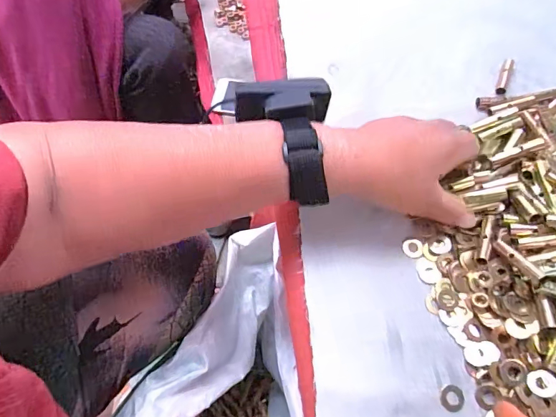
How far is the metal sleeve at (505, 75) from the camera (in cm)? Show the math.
Opposite edges: (510, 58), (499, 95)
True size ≈ 3.8 cm
Size in pixels = √((510 - 499)² + (95 - 58)²) = 39 px
Focal length ≈ 420 px
Depth = focal length × true size / size in pixels = 420 × 3.8 / 39 = 40.9 cm
